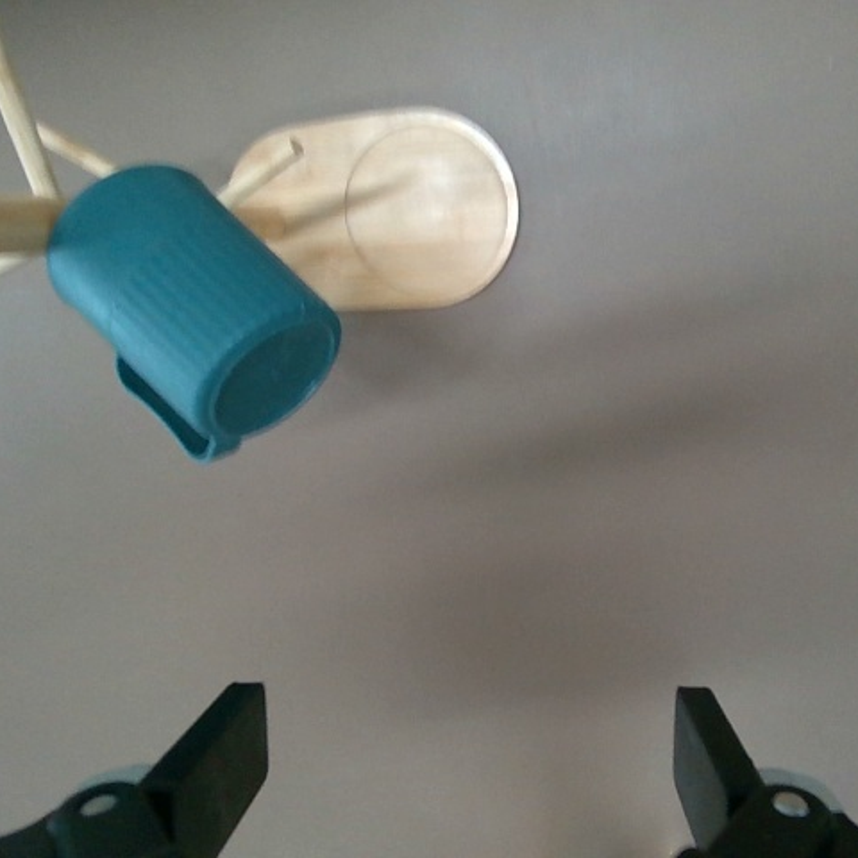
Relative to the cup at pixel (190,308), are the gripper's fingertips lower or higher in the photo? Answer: lower
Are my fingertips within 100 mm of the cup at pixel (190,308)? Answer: no
